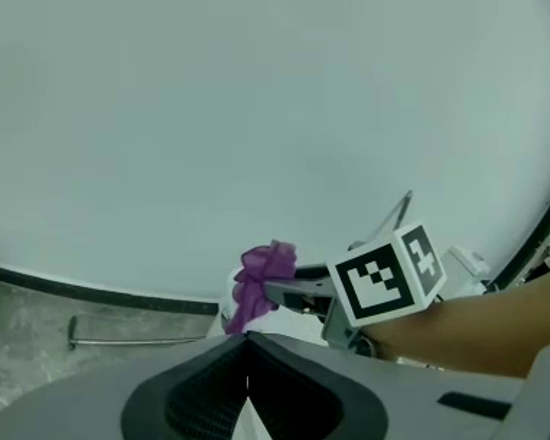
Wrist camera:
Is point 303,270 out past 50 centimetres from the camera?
No
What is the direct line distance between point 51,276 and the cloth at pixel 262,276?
Around 83.8 centimetres
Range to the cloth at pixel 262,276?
Around 29.0 centimetres
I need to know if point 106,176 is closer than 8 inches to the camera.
No
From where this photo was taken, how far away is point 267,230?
Around 70.6 centimetres
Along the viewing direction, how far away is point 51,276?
Around 53.9 centimetres
